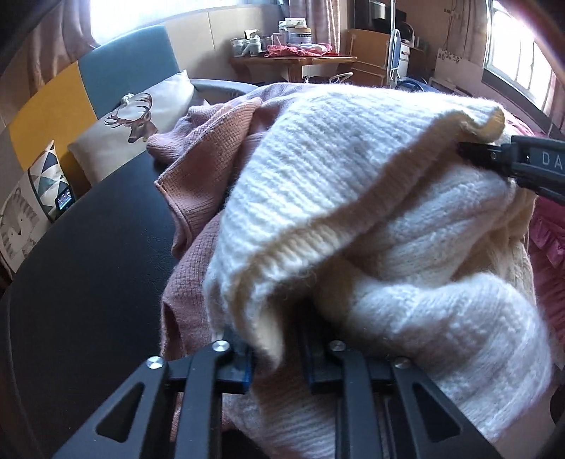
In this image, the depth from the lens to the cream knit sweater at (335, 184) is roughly 6.9 centimetres.
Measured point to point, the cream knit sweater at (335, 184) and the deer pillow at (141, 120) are 71.8 centimetres apart.
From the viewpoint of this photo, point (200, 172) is 18.5 centimetres away.
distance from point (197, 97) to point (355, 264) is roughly 78.2 centimetres
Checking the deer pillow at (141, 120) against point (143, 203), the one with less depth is point (143, 203).
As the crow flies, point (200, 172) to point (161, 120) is 56.1 centimetres.
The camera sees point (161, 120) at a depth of 52.7 centimetres.
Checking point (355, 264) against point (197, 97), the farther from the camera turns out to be point (197, 97).
